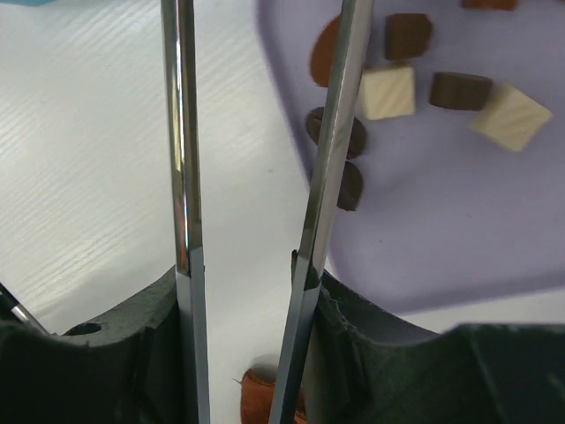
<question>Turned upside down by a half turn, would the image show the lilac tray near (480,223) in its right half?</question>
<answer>No.</answer>
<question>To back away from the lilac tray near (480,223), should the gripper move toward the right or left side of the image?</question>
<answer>Left.</answer>
